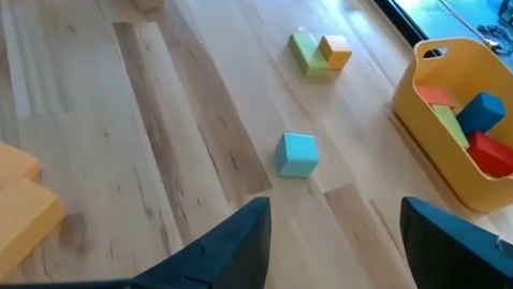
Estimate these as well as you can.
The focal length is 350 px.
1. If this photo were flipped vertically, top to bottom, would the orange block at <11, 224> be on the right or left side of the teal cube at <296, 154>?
Left
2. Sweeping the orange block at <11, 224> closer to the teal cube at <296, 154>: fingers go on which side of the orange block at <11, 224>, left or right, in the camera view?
Left
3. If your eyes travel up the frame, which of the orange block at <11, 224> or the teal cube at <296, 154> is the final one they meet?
The teal cube
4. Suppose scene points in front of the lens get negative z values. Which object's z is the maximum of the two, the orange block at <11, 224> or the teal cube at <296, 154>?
The orange block
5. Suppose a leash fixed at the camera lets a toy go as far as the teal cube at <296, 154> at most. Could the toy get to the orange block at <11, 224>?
Yes
